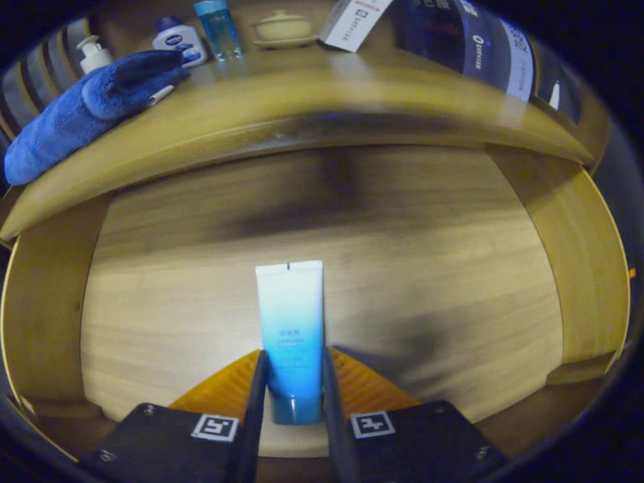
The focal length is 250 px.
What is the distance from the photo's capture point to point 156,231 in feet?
0.727

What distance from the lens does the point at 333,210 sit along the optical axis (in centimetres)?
22.7

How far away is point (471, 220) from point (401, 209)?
0.252 ft

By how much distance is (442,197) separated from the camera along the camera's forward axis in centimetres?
23.4

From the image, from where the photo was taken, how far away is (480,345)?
15.5 centimetres

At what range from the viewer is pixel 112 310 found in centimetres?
17.4

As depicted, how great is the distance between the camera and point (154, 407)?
56 mm

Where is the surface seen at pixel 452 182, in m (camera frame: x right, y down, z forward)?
(0.148, -0.079, 0.246)

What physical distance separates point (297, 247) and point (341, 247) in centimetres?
3.7

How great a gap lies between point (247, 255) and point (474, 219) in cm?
22.5

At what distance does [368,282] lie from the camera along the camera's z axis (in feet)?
0.623

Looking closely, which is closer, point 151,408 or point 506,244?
point 151,408

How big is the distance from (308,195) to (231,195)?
0.260 ft

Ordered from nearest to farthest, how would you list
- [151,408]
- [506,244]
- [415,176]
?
[151,408], [506,244], [415,176]

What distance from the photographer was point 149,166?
0.095 meters

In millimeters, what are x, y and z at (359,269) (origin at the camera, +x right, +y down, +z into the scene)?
(31, 25, 196)

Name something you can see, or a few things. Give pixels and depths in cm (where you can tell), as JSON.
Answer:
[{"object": "dark box", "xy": [471, 38]}, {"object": "white carton", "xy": [364, 9]}, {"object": "blue-and-white tube", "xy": [290, 333]}, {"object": "clear blue bottle", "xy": [219, 27]}, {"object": "blue cap", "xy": [166, 24]}, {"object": "counter", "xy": [290, 106], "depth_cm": 10.2}]

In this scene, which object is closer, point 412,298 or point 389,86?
point 389,86
